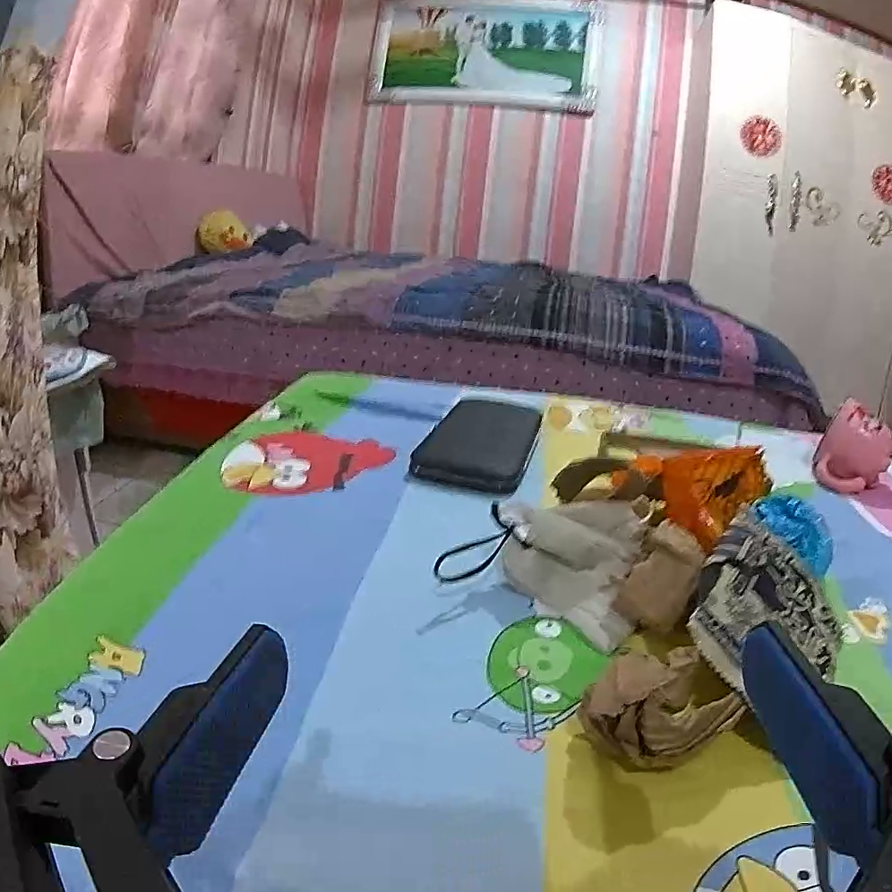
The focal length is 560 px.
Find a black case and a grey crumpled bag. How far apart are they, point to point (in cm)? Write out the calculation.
Black case: at (475, 448), depth: about 42.4 cm
Grey crumpled bag: at (572, 551), depth: about 28.1 cm
Gap in the image plane: about 8.4 cm
Depth gap = 42.4 - 28.1 = 14.3 cm
Distance = sqrt(gap in the image plane^2 + depth gap^2) = sqrt(8.4^2 + 14.3^2) = 16.6 cm
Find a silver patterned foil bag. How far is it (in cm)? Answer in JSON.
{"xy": [769, 604], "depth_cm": 22.0}
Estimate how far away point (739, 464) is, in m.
0.311
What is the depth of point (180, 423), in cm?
139.5
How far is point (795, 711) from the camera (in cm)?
8.3
